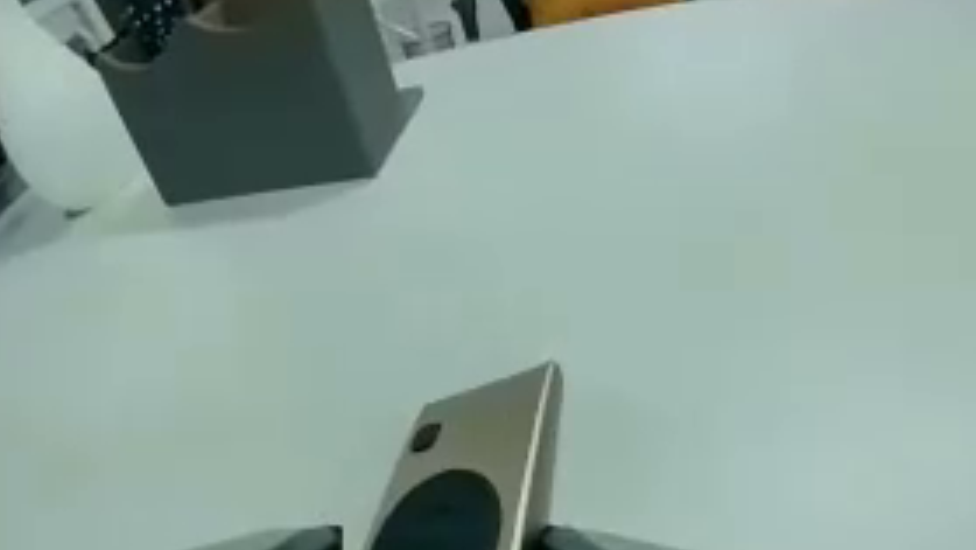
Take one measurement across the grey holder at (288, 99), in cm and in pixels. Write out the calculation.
Real span ≈ 9.2 cm
Opposite edges: (229, 18), (307, 183)
Span in the image = √((307 − 229)² + (183 − 18)²) = 183 px
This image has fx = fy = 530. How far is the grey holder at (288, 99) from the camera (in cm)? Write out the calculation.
Distance from the camera = focal length × real span ÷ span in the image = 530 × 9.2 ÷ 183 = 26.6 cm
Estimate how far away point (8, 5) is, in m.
0.295
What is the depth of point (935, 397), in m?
0.106
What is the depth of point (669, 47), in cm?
28.4
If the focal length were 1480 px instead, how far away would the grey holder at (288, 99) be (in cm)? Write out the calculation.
Distance from the camera = focal length × real span ÷ span in the image = 1480 × 9.2 ÷ 183 = 74.4 cm
